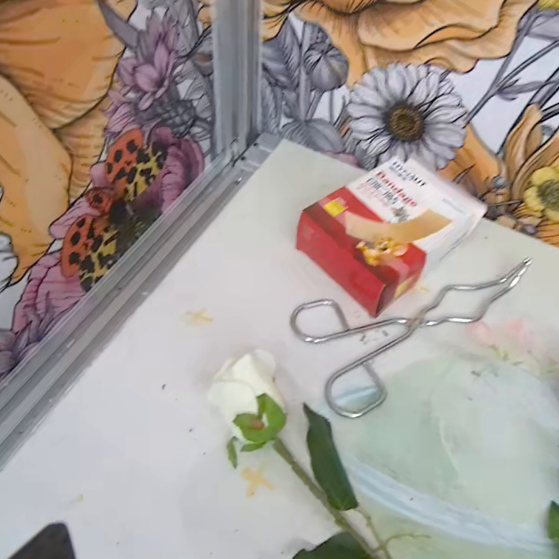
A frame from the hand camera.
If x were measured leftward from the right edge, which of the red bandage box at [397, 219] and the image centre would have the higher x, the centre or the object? the centre
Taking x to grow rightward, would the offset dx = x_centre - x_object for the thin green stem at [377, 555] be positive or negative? negative
